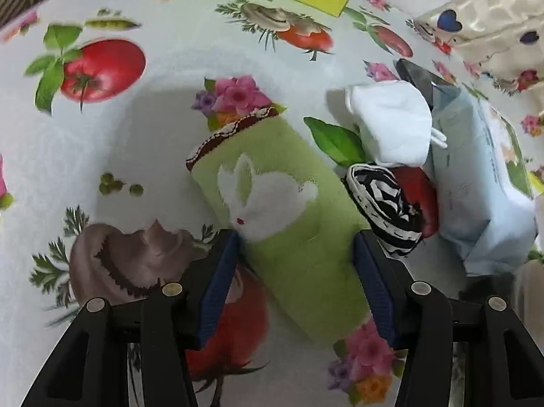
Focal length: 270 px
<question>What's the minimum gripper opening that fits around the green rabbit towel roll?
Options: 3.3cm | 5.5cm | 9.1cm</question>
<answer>5.5cm</answer>
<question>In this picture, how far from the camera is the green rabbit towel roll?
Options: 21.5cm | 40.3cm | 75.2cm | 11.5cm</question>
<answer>11.5cm</answer>
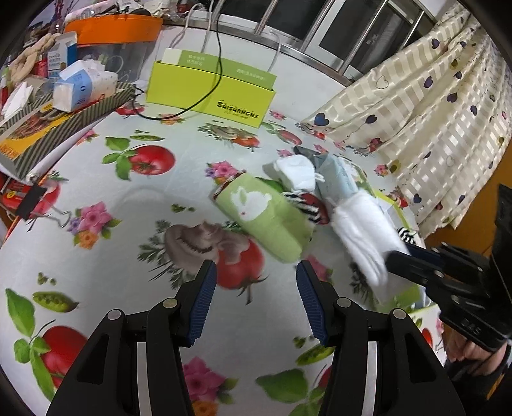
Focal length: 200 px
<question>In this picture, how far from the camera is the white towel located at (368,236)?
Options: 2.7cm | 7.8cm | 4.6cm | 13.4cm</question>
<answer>13.4cm</answer>
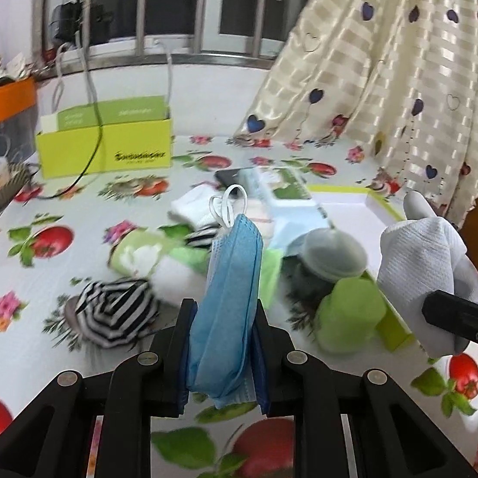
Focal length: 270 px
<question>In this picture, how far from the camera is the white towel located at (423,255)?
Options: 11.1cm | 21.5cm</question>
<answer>11.1cm</answer>
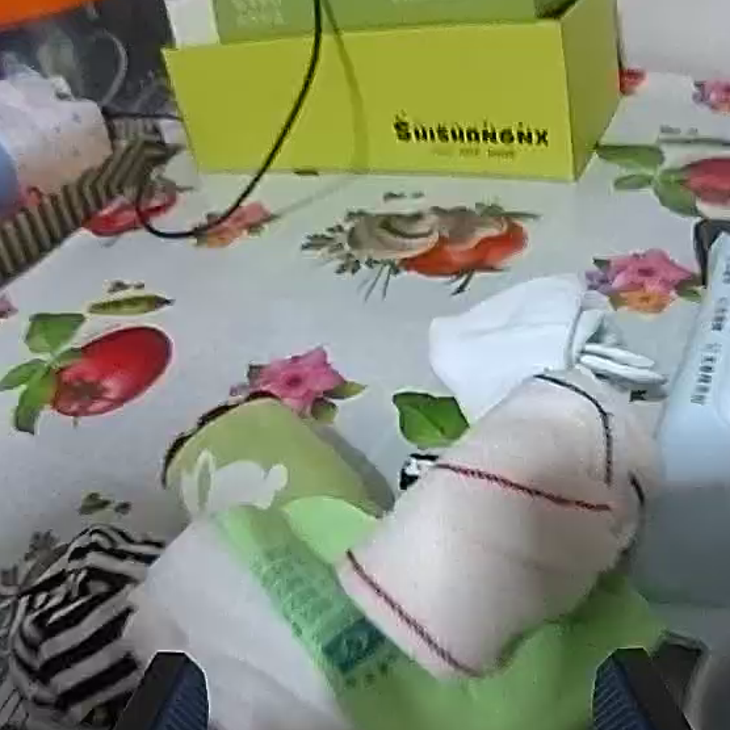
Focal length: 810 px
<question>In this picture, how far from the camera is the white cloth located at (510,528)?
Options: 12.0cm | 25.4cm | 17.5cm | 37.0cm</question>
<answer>17.5cm</answer>
